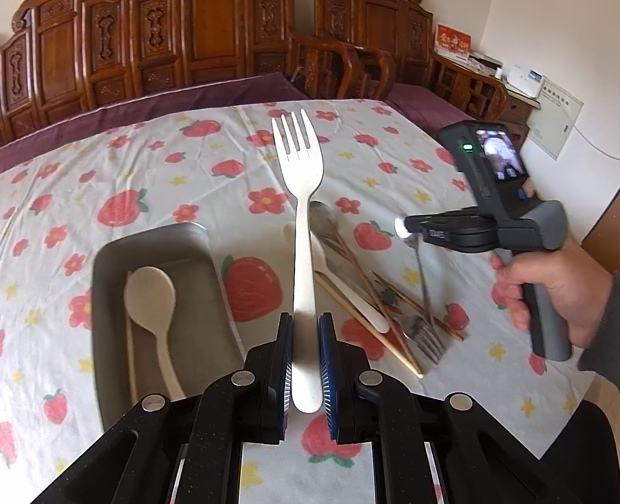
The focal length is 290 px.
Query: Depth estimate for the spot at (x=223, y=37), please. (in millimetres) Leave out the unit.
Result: 922
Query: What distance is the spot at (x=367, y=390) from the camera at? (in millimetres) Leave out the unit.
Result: 73
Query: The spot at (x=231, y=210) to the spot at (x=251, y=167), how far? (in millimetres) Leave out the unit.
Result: 101
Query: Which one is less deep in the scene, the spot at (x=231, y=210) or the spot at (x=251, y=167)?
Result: spot at (x=231, y=210)
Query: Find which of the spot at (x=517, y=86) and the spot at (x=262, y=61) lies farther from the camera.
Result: spot at (x=517, y=86)
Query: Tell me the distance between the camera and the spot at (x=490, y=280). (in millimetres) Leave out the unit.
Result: 332
